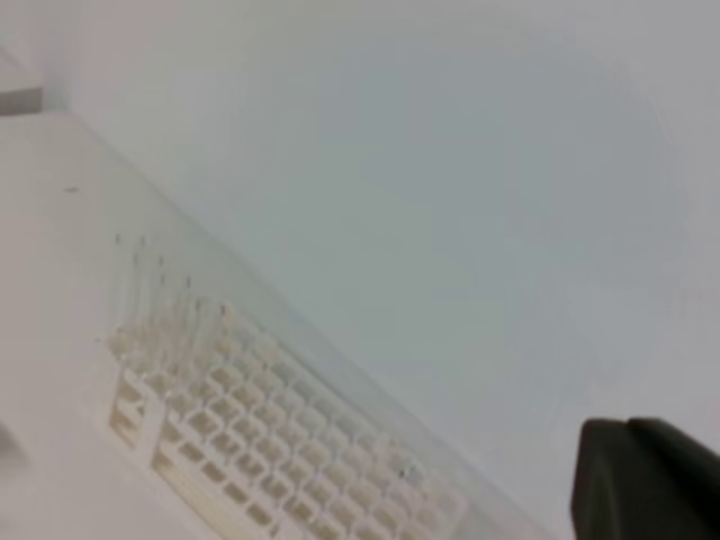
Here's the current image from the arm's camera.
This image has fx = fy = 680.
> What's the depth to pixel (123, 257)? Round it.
Its depth is about 0.62 meters.
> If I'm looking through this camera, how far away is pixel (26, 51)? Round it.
About 0.77 meters from the camera.
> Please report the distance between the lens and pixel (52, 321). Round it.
The camera is 0.54 meters from pixel (52, 321).
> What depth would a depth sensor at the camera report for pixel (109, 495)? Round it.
About 0.44 meters from the camera.
